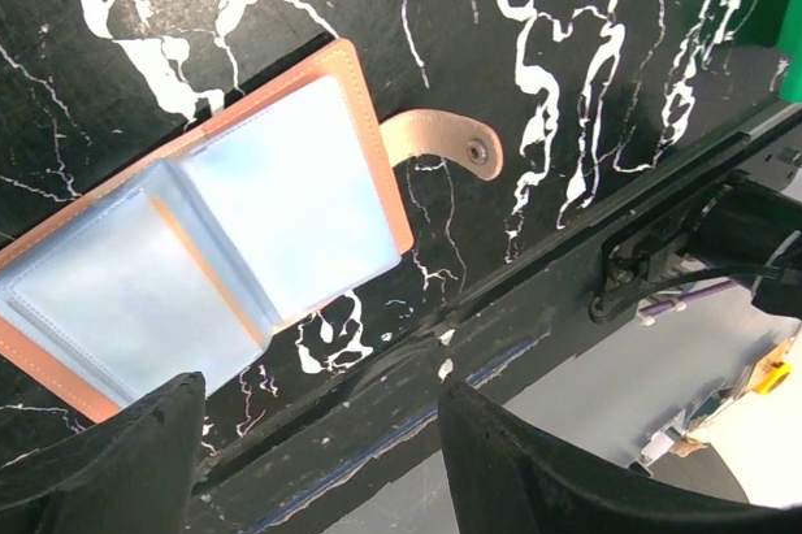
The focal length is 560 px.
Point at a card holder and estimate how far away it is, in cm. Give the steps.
Position in the image: (246, 224)
Opposite edges: (29, 372), (418, 110)
Span in pixels = √((418 − 29)² + (372 − 110)²) = 469 px
Real span ≈ 17.7 cm
Distance = focal length × real span ÷ span in pixels = 560 × 17.7 ÷ 469 = 21.1 cm
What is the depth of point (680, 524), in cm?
4.8
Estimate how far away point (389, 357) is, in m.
0.33
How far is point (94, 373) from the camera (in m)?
0.21
